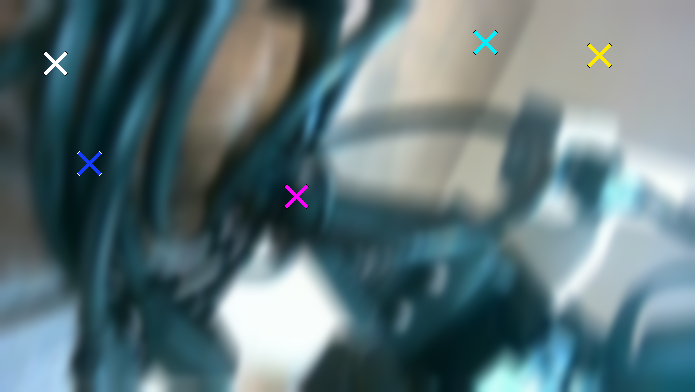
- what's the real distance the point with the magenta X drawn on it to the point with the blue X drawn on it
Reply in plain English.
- Just about 9.6 centimeters.
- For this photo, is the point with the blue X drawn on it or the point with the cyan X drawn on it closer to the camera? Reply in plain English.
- That would be the point with the blue X drawn on it.
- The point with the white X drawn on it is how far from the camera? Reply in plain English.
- It's roughly 8.0 centimeters from the lens.
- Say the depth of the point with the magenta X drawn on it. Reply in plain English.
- I'd estimate 17.6 centimeters.
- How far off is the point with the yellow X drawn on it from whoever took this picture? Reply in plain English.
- Roughly 82.8 centimeters.
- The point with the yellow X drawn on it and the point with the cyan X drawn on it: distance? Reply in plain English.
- Roughly 41.1 centimeters.
